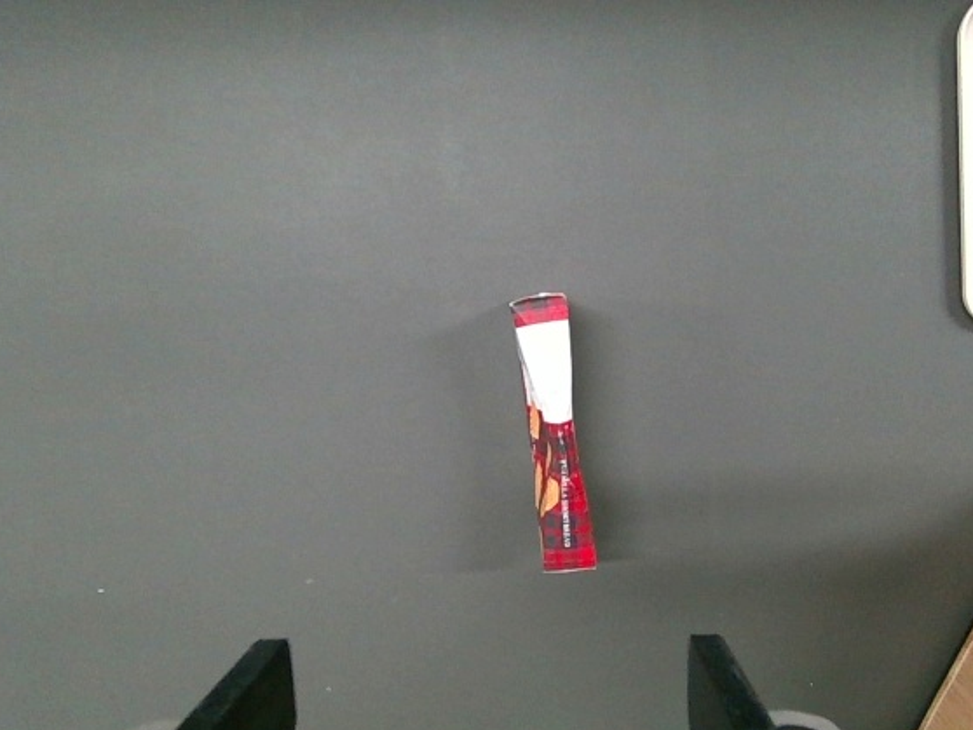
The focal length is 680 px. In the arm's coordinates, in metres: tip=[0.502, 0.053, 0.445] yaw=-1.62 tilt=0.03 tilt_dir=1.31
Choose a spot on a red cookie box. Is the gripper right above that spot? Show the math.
Red cookie box: at (557, 436)
Where the gripper would land: (531, 423)
Offset right in the image ≈ 0.018 m
Offset up in the image ≈ -0.009 m
Image right, in the arm's axes = (cos(yaw), sin(yaw)) = (cos(-1.62), sin(-1.62)) = (-0.049, -0.999)
Image up, in the arm's axes = (-sin(yaw), cos(yaw)) = (0.999, -0.049)
Move = offset right × image right + offset up × image up = 0.018 × (-0.049, -0.999) + (-0.009) × (0.999, -0.049) = (-0.010, -0.018) m
Target = tip + move = (0.502, 0.053) + (-0.010, -0.018) = (0.492, 0.035) m
Length of the move = √((-0.010)² + (-0.018)²) = 0.021 m
Lined up (within 0.02 m)? 0.021 ≥ 0.02, so no
